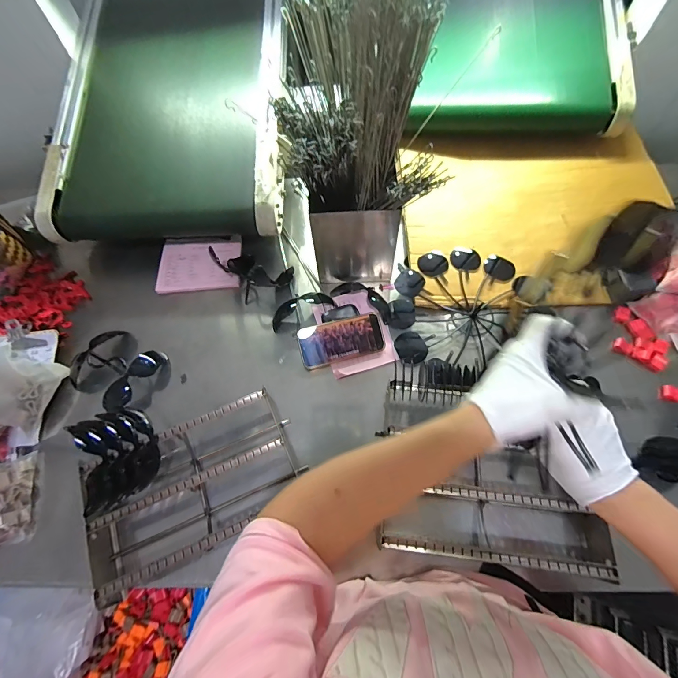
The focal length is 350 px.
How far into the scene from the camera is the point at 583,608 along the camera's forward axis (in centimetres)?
104.5

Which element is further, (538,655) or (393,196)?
(393,196)

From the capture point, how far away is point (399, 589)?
1.436ft

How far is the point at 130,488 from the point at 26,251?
0.61m

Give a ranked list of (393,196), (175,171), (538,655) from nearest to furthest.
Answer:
(538,655)
(393,196)
(175,171)

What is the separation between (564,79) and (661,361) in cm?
65.3

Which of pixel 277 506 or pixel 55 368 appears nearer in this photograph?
pixel 277 506

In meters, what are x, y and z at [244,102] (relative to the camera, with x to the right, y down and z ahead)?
(-0.211, -0.528, 0.781)

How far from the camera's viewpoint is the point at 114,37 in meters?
0.82

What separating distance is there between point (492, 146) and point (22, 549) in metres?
1.24

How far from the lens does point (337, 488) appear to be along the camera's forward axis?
32.5 cm

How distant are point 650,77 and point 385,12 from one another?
36.20 inches

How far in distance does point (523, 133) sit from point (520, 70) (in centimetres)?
13.5

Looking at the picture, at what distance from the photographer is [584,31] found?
80.2 cm

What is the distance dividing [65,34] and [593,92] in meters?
1.19

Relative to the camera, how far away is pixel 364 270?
0.75 metres

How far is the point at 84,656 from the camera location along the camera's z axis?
623 mm

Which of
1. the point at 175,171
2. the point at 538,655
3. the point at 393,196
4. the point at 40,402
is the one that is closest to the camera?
the point at 538,655

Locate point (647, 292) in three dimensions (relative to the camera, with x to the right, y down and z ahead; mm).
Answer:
(580, -87, 658)

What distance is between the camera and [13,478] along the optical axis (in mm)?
572

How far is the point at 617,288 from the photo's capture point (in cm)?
67.8

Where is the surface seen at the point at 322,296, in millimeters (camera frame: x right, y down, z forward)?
(-35, -90, 730)

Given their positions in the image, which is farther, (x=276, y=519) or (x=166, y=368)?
(x=166, y=368)
